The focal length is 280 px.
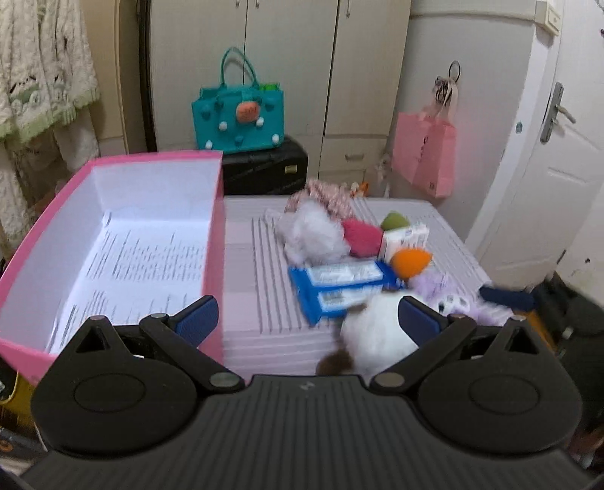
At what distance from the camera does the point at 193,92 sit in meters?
0.890

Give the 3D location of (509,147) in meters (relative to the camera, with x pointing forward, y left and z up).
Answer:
(0.659, -0.617, 0.259)

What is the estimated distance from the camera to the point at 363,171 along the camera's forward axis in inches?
54.56

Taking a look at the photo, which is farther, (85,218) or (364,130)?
(364,130)

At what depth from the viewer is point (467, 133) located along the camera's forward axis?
802 millimetres

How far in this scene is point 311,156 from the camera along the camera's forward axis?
1.240m

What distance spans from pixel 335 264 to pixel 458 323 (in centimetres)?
27.2

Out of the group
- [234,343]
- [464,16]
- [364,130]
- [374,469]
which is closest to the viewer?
[374,469]

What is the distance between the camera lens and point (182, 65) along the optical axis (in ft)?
2.669

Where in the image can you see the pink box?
(214,210)

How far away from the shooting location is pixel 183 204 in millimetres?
375

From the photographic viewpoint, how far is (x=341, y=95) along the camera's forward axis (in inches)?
42.82

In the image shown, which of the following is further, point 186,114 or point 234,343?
point 186,114

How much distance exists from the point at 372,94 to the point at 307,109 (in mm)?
311

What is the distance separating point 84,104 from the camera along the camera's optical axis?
2.310 ft

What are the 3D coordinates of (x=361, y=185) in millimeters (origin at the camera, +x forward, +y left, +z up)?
(1303, -262, 227)

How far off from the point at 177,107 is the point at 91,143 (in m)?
0.434

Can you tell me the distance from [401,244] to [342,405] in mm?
331
